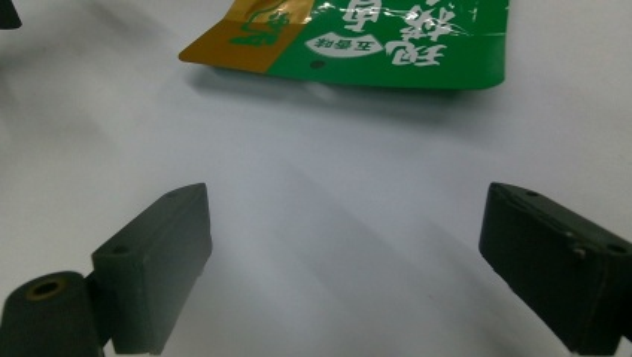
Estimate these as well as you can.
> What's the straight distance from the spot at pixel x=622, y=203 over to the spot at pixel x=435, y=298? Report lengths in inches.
approximately 3.0 inches
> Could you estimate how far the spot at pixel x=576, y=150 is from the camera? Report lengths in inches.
approximately 5.0 inches
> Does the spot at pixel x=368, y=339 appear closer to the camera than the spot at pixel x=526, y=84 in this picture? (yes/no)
yes
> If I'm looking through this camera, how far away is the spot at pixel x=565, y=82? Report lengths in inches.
approximately 5.6 inches
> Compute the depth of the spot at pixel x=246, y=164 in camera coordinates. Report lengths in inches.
approximately 6.1 inches
